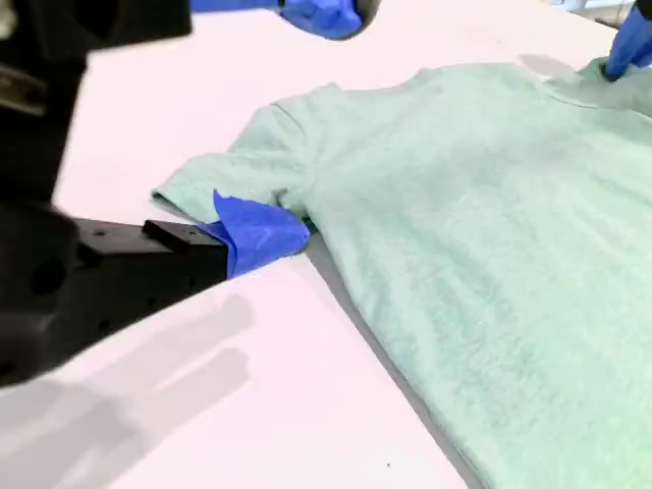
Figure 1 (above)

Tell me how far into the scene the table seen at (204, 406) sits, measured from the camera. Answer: ~0.120 m
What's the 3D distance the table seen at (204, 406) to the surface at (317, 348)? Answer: ~0.036 m
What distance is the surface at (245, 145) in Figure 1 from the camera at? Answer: ~0.218 m
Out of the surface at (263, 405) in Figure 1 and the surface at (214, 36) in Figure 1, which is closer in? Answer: the surface at (263, 405) in Figure 1
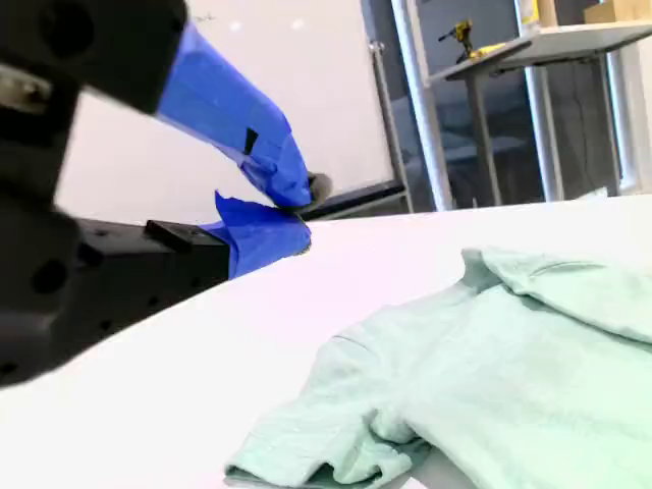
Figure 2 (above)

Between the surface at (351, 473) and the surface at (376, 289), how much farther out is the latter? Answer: ~0.188 m
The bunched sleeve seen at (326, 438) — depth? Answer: ~0.147 m
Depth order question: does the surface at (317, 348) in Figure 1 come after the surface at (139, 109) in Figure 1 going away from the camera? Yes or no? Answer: no
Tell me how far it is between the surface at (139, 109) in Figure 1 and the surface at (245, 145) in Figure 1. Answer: ~0.070 m
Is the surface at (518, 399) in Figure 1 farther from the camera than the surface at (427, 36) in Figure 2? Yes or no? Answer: no
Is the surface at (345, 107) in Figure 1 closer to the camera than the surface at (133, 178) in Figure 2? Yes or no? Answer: yes
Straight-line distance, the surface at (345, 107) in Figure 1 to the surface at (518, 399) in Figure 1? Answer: ~0.192 m
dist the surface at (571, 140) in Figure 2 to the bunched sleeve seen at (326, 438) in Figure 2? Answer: ~1.696 m
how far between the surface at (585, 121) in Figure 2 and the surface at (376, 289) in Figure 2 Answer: ~1.592 m
